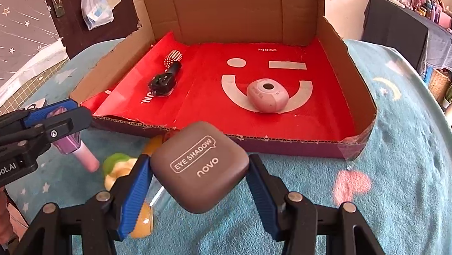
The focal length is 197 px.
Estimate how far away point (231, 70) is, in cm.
30.9
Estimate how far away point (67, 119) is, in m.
0.127
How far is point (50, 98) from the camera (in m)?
0.385
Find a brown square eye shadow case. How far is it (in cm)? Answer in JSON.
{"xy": [199, 170], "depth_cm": 10.1}
